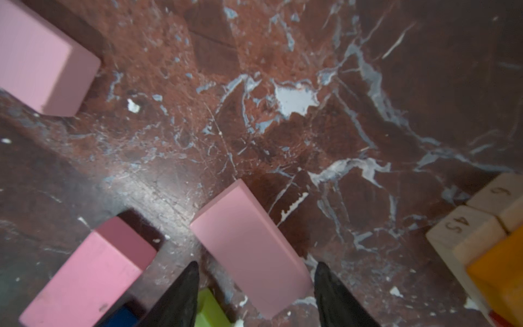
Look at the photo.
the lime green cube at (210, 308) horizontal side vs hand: Left
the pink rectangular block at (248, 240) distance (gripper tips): 21mm
